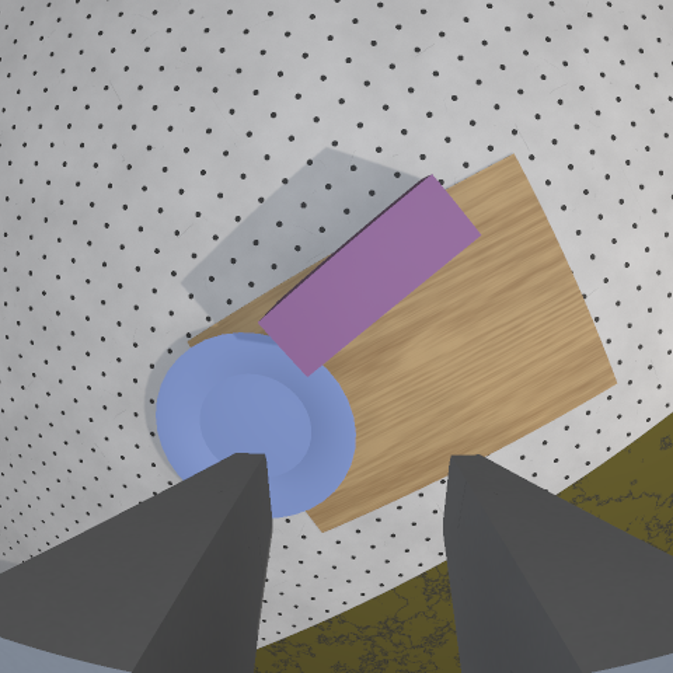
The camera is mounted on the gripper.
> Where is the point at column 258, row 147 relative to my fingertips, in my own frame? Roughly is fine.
3 inches left, 3 inches up, 13 inches forward
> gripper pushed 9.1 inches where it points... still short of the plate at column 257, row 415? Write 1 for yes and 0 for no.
1
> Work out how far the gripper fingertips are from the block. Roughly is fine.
~10 inches
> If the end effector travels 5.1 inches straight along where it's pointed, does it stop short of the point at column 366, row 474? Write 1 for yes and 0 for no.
1
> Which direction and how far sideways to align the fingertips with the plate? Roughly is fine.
4 inches left
